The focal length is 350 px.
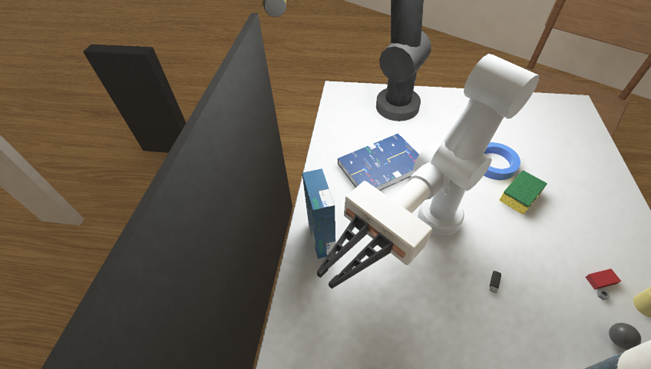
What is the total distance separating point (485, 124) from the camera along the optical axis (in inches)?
22.21

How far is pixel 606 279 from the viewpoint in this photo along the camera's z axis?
2.214 ft

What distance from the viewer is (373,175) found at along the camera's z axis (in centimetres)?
85.0

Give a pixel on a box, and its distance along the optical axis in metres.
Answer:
(319, 211), 0.610 metres

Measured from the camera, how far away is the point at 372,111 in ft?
3.403

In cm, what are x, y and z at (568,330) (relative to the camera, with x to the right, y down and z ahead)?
(43.7, 26.3, 63.1)

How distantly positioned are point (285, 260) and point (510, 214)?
51.4 cm

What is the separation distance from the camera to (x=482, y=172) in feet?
2.092

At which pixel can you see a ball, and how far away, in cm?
(624,336), 58.7 cm

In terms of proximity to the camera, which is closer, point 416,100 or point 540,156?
point 540,156

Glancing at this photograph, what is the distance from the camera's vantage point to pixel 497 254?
0.732m

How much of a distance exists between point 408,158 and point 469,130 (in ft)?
0.988

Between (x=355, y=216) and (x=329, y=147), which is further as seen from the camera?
(x=329, y=147)

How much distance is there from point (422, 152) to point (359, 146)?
289 mm

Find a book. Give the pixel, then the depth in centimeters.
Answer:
(380,163), 87.5 centimeters

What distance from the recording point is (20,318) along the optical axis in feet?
4.698

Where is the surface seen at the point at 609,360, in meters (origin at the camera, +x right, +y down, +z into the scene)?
(0.391, 0.242, 0.484)

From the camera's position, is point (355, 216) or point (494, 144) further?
point (494, 144)

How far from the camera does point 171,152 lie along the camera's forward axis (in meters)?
0.660

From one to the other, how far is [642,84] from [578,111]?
172.4 centimetres
